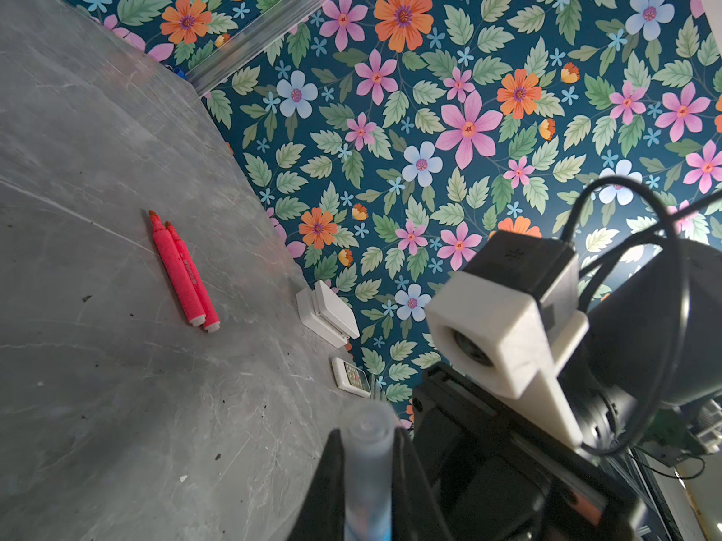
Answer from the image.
Guess how far pixel (720, 60) is from the lens.
1: 0.361 metres
2: 0.576 metres
3: 0.142 metres
4: 0.226 metres
-> 2
Can you tell how far pixel (305, 397) is from the camera?
1: 0.431 metres
2: 0.250 metres
3: 0.145 metres
4: 0.084 metres
-> 1
how far is pixel (720, 60) from pixel (357, 33) in real life
1: 0.717 metres
2: 1.250 metres
-> 1
Relative to the camera, is pixel (259, 447) nearer than pixel (357, 33)?
1: Yes
2: No
-> 1
How far is pixel (693, 374) to pixel (446, 446)?
1: 0.071 metres
2: 0.114 metres
3: 0.182 metres
-> 2
